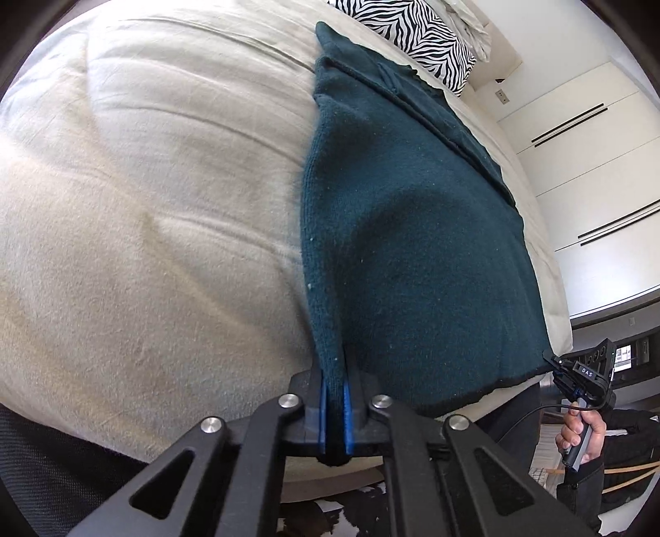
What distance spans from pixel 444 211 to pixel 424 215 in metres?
0.038

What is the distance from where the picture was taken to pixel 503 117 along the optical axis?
167.6 cm

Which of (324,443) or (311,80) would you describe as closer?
(324,443)

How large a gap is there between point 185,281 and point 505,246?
0.369 m

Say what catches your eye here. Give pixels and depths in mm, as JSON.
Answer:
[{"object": "cream bed", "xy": [144, 206], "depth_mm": 78}, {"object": "teal sweater", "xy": [412, 247], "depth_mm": 161}]

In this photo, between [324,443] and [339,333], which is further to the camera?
[339,333]

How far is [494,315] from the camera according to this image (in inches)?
8.25

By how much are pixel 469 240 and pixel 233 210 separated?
0.692ft

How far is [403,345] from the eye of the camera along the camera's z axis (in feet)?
0.443

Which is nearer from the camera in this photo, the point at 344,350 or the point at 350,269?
the point at 344,350

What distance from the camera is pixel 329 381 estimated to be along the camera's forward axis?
0.090 m

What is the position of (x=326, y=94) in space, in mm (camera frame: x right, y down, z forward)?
(-3, -157, 168)

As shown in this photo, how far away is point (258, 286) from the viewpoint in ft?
0.318

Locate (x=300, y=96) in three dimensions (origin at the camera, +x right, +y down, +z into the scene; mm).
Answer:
(-22, -136, 147)

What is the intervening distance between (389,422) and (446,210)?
197 mm

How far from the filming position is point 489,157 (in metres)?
0.423

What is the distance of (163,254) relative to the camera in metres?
0.079

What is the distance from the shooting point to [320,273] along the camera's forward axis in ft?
0.358
